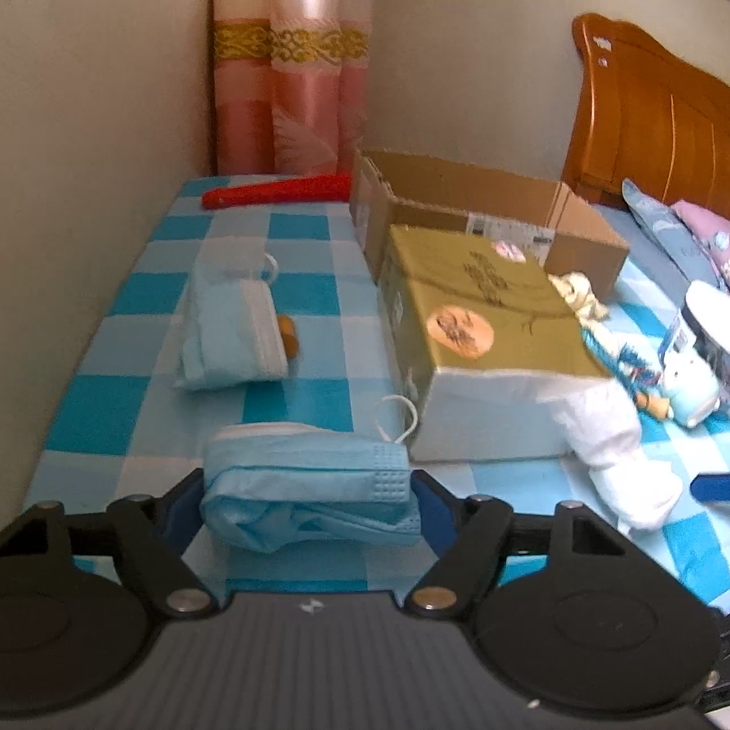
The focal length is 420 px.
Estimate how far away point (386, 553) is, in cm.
15.8
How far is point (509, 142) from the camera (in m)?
0.990
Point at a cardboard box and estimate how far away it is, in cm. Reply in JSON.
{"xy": [489, 343], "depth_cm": 16.1}
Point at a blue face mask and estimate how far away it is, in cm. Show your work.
Position in the image: (280, 483)
Edge pixels: (206, 491), (409, 480)
Size in the image = √((409 − 206)² + (491 − 480)²) = 203 px
Real size ≈ 6.3 cm
Depth = focal length × real size ÷ size in the image = 420 × 6.3 ÷ 203 = 13.0 cm
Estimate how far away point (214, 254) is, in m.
0.324
